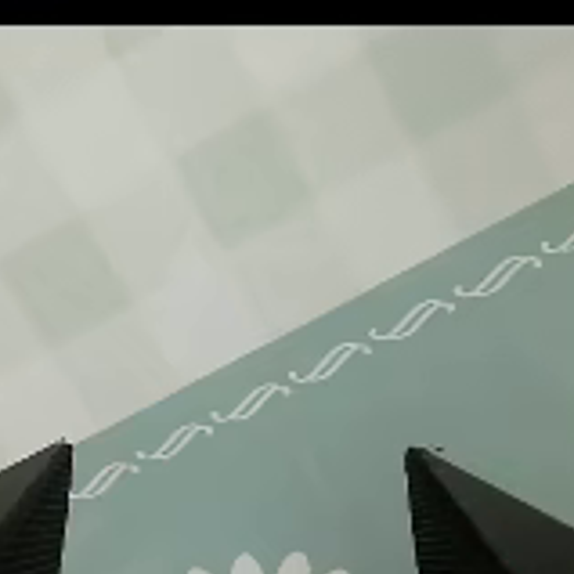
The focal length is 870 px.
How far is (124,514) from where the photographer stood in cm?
35.1

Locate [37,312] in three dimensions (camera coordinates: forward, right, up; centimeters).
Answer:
(33.3, -9.6, -1.0)

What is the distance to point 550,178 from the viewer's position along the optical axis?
0.324 m

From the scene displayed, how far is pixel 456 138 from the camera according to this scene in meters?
0.320

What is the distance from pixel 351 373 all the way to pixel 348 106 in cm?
10.1

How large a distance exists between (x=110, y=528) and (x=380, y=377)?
12.9 centimetres

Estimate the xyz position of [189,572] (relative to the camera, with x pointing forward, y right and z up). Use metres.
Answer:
(0.357, -0.041, -0.120)

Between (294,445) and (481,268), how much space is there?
0.330 ft

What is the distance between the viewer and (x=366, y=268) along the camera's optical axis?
1.084ft

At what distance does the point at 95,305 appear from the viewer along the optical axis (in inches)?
13.08

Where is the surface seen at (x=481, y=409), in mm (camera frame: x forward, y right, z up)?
(343, 77, -48)

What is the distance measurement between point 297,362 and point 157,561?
0.105 m

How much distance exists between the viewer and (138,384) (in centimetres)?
33.9

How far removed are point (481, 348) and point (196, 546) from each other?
142 mm

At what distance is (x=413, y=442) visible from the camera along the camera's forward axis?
0.345 m

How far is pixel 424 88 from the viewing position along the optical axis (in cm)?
31.6

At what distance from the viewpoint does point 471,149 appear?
0.321 metres

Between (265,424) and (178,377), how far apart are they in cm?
3.9
